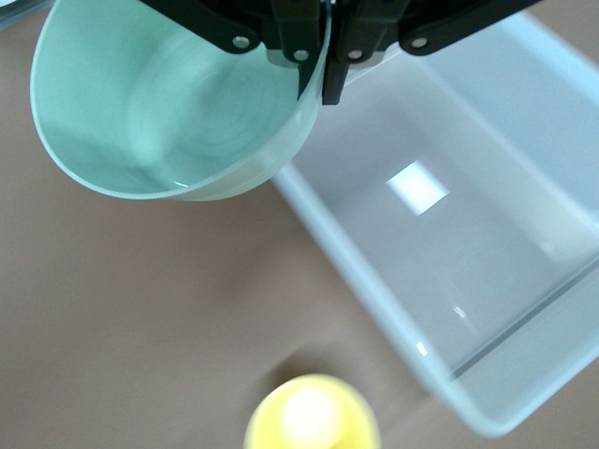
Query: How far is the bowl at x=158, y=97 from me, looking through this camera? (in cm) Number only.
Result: 19.2
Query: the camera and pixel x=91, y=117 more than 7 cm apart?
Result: yep
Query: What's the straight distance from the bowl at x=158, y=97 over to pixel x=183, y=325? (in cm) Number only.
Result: 21.0
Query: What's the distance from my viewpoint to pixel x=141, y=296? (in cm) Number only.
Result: 33.7
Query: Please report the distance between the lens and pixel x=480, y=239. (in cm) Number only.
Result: 33.6
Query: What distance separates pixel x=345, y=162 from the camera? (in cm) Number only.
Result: 37.2
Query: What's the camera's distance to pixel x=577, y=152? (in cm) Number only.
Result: 31.6
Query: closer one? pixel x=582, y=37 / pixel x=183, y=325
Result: pixel x=183, y=325
